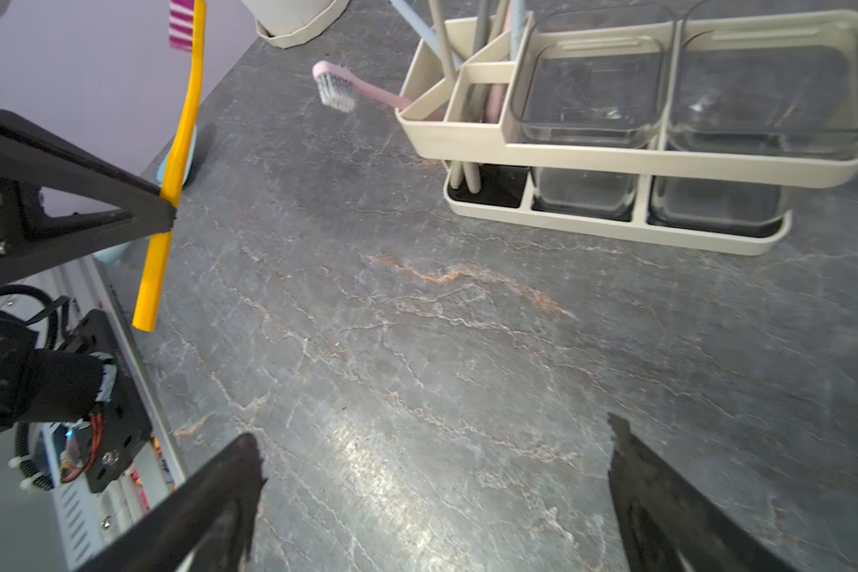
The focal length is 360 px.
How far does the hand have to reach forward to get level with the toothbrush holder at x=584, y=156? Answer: 13.6 centimeters along the approach axis.
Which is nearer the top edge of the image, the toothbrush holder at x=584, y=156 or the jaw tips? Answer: The toothbrush holder at x=584, y=156 is nearer the top of the image than the jaw tips.
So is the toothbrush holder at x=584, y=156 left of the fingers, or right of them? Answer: Pretty sure it's right.
